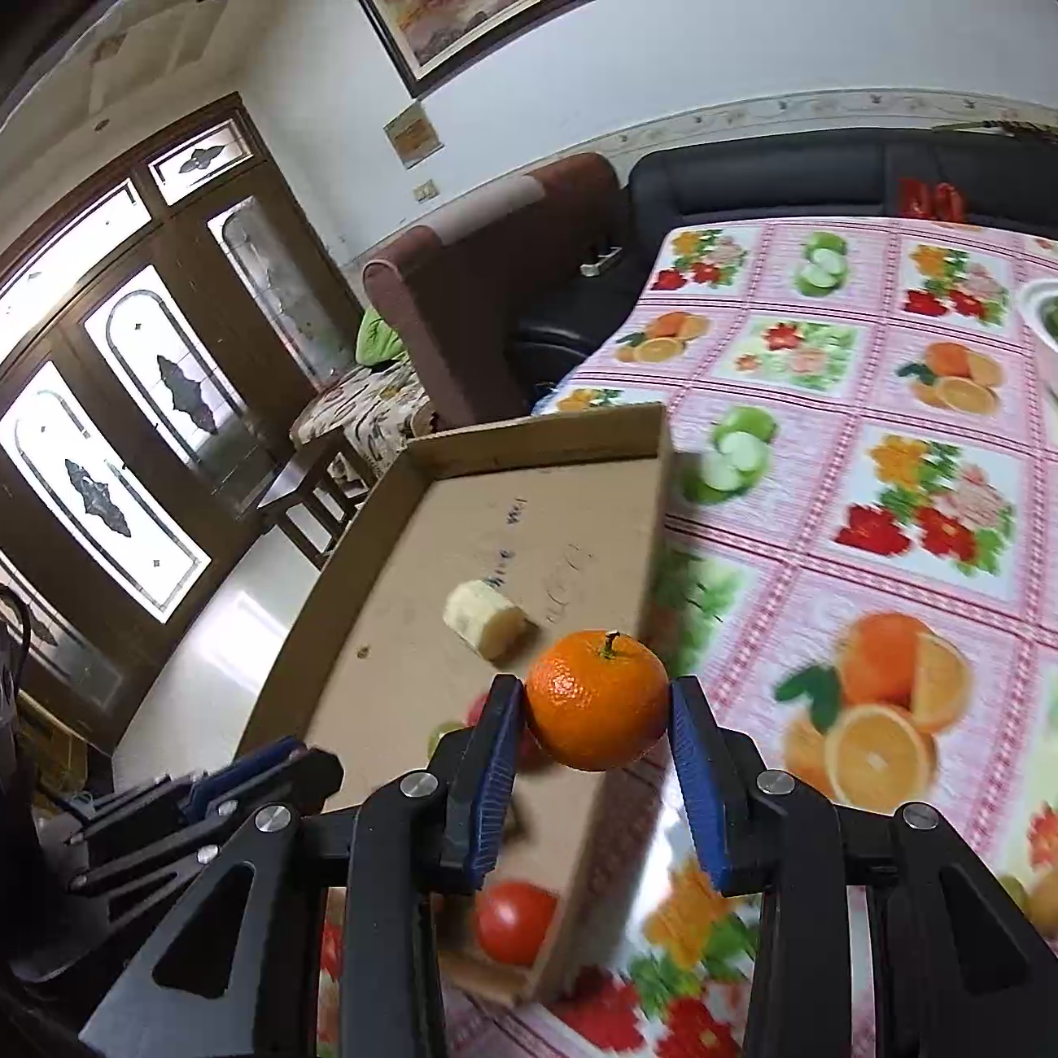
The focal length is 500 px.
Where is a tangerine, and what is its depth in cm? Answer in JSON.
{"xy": [600, 692], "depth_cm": 10.7}
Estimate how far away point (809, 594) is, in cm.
21.5
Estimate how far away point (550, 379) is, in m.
1.333
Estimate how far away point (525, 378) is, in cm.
138.8
